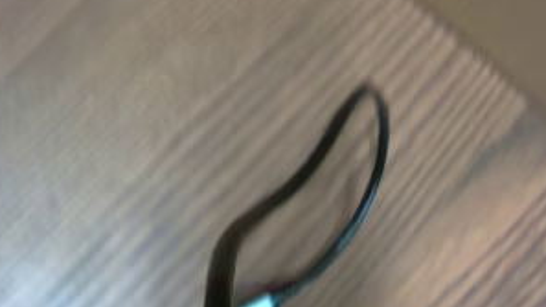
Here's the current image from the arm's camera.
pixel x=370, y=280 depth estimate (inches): 11
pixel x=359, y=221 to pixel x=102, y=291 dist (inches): 5
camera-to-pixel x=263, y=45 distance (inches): 12
